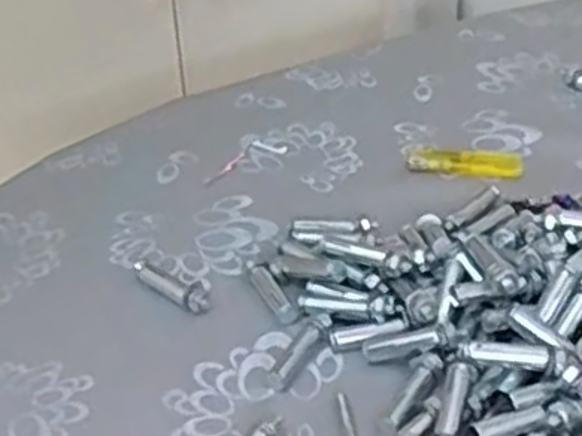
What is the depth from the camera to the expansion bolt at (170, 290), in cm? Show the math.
Edges: (134, 272), (209, 302)
Real size across the line of sight ≈ 4.8 cm
Apparent size = sqrt((209 - 134)^2 + (302 - 272)^2) = 81 px
Focal length ≈ 910 px
Depth = focal length * real size / apparent size = 910 * 4.8 / 81 = 53.9 cm
